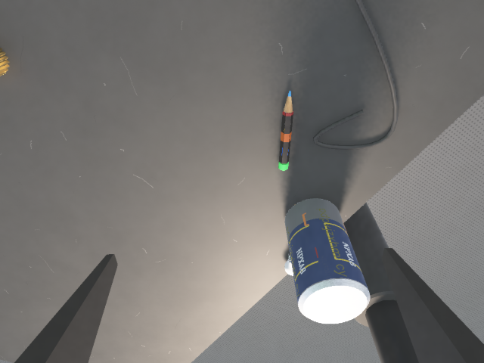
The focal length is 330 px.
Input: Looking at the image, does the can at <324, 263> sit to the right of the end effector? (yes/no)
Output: yes
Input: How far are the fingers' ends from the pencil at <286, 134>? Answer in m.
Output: roughly 0.215m
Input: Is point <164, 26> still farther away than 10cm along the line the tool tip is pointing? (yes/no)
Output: yes
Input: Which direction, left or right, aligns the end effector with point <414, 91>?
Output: right
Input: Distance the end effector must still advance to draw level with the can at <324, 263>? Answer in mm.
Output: roughly 120mm
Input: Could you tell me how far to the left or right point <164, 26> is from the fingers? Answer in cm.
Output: left by 6.8cm
